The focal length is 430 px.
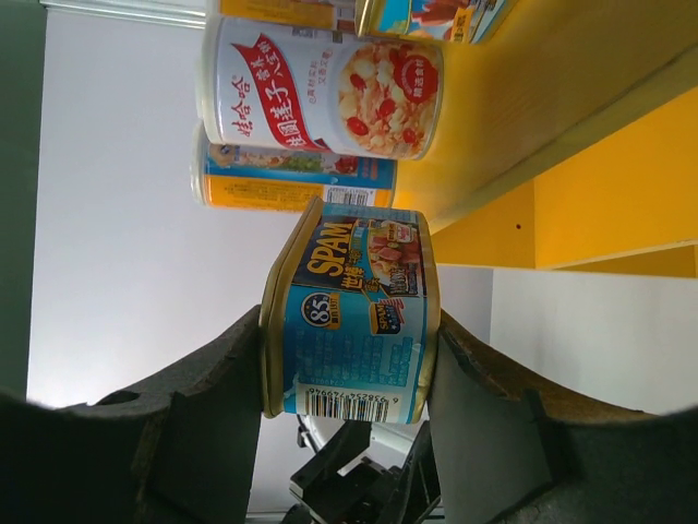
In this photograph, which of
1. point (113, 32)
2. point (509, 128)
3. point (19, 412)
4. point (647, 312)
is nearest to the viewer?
point (19, 412)

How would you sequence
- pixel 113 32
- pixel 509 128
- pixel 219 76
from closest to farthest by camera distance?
pixel 509 128, pixel 219 76, pixel 113 32

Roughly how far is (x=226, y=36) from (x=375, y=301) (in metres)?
0.158

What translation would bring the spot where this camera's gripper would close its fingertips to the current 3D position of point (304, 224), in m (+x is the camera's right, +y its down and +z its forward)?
(-0.016, -0.031, 0.012)

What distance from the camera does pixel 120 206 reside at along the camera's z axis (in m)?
0.867

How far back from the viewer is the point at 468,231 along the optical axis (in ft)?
1.306

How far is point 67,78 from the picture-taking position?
2.794 feet

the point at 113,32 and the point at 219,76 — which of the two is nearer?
the point at 219,76

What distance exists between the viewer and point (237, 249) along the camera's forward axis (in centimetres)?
88.8

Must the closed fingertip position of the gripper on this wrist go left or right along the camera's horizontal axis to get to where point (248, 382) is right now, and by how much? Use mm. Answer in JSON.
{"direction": "left", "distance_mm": 24}

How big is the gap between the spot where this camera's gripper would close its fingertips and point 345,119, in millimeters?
112

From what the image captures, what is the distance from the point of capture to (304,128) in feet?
0.718

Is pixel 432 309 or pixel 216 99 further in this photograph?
pixel 216 99

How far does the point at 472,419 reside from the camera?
8.7cm

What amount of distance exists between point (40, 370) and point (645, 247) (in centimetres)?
104.5

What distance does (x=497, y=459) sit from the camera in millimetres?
73

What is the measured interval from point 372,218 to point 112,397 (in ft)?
0.377

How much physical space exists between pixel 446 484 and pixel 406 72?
184 millimetres

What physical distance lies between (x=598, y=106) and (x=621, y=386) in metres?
0.551

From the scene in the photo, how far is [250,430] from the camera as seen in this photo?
0.109 m

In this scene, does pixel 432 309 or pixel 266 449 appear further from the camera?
pixel 266 449

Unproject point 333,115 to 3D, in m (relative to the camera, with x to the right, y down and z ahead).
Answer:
(-0.010, -0.074, 0.215)

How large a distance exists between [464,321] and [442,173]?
78.0 centimetres

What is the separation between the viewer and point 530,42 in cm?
13.5

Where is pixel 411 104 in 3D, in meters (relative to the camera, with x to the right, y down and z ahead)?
(0.030, -0.080, 0.216)

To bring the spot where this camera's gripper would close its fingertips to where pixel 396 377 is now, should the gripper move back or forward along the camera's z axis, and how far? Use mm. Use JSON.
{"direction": "back", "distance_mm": 24}

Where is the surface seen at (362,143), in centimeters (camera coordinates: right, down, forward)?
(0.5, -6.4, 22.9)
